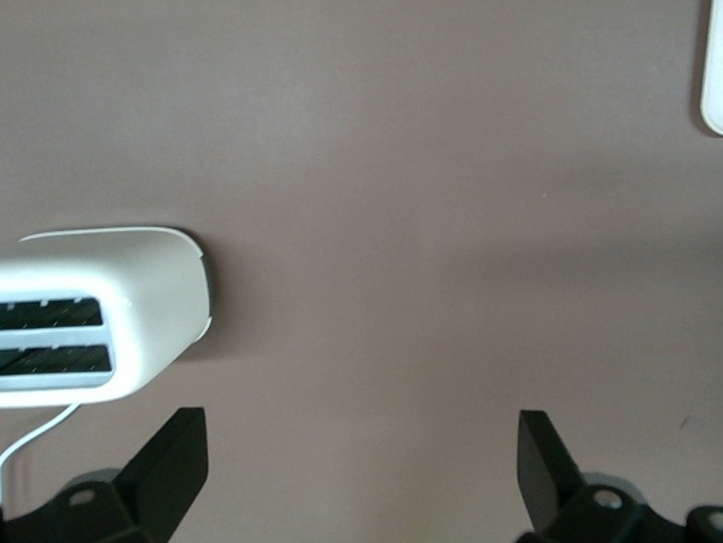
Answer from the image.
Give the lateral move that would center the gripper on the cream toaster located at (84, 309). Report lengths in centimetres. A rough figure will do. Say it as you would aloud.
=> left: twenty-eight centimetres
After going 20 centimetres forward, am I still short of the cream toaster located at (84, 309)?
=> yes
